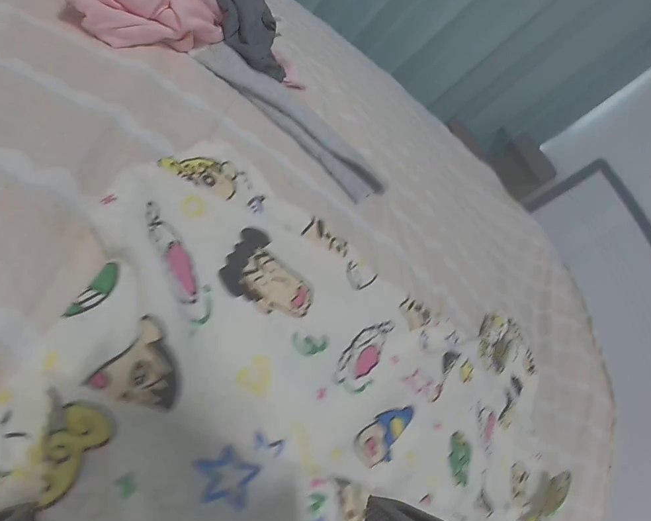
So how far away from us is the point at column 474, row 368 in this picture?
0.343 meters
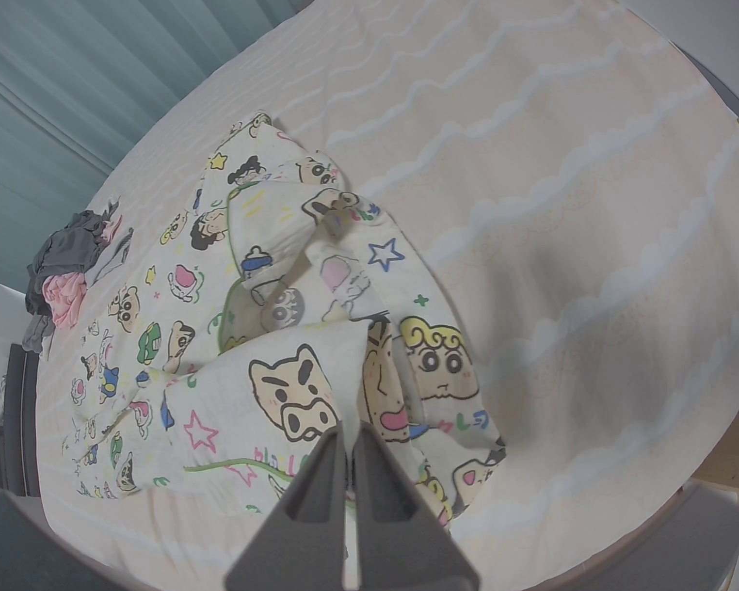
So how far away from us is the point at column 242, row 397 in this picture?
0.106 meters
